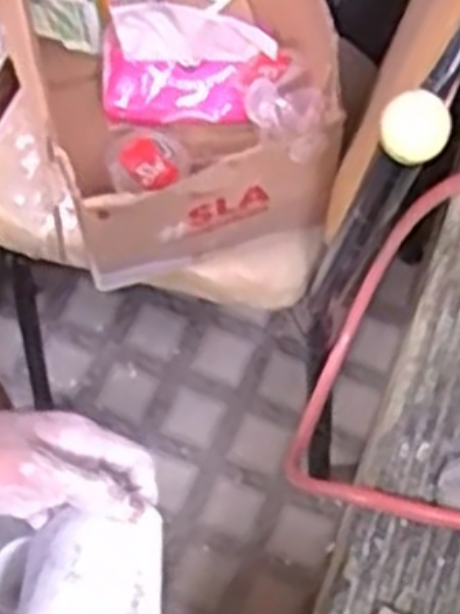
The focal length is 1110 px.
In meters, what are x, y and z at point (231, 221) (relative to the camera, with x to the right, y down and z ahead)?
(0.001, -0.075, 1.026)

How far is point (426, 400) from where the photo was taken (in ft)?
3.292

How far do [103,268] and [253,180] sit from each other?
17.5 centimetres

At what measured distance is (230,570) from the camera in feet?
4.873

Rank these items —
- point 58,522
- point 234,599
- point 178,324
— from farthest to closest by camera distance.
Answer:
1. point 178,324
2. point 234,599
3. point 58,522

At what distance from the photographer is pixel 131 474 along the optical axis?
573mm

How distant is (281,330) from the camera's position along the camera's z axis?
5.201 feet

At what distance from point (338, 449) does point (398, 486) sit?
0.558 meters

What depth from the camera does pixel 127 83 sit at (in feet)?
3.571

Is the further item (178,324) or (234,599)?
(178,324)

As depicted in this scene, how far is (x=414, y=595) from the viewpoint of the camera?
93.1cm

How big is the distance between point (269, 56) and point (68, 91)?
195mm

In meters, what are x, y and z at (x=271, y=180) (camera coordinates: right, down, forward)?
(0.036, -0.108, 0.993)

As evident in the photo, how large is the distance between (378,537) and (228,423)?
633 millimetres

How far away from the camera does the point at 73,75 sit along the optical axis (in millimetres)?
1129

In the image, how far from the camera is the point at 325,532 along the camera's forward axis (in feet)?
4.907

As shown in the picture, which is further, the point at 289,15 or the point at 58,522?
the point at 289,15

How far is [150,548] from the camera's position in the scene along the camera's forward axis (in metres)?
0.550

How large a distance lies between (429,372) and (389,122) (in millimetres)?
386

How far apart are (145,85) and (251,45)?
0.345 ft

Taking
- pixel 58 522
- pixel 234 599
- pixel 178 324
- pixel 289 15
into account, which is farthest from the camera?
pixel 178 324

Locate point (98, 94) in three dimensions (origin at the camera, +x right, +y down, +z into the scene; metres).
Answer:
(-0.126, -0.200, 1.103)
